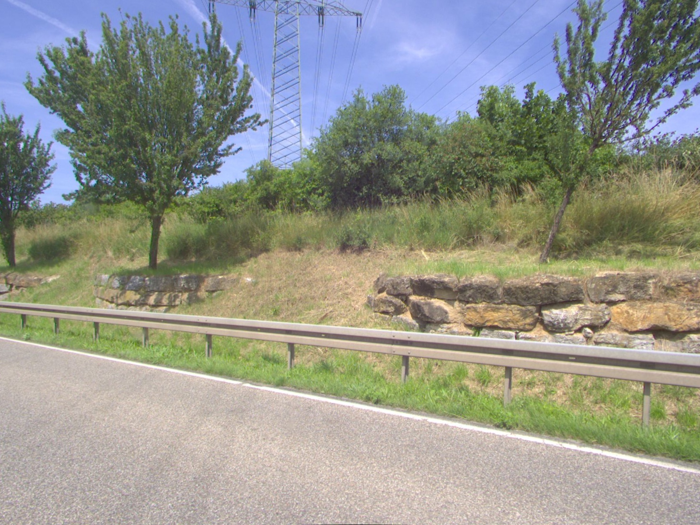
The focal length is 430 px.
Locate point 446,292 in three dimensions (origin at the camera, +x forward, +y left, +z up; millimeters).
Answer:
(7580, -1718, -511)

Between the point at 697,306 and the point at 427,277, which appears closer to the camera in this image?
the point at 697,306

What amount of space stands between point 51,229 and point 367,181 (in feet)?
62.3

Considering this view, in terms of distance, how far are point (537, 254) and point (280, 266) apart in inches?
273

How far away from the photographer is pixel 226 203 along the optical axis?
1774 cm

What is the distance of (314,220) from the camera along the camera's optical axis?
46.5 ft

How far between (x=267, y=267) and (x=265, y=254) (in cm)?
110

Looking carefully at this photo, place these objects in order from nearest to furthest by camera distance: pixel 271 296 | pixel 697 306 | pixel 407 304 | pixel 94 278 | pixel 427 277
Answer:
1. pixel 697 306
2. pixel 427 277
3. pixel 407 304
4. pixel 271 296
5. pixel 94 278

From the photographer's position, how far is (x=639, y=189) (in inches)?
381

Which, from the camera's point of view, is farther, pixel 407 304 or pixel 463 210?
pixel 463 210

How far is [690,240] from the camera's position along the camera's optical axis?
7.79m

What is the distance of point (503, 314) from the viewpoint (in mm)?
6838

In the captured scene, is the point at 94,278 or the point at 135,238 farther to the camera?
the point at 135,238

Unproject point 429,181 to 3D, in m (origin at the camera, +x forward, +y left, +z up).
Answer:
(12.57, -2.33, 2.28)

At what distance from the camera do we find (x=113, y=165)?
11240mm

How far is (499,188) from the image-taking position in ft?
37.1

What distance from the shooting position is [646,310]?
19.8 feet

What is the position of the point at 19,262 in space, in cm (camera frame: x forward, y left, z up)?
(2212, 1686, 1)

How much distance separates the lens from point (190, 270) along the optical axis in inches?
505

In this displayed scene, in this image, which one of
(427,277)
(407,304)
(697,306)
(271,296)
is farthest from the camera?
(271,296)

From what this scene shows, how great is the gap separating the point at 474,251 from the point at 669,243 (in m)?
3.71

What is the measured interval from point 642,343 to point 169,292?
11.4 m

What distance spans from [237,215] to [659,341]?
49.3 ft
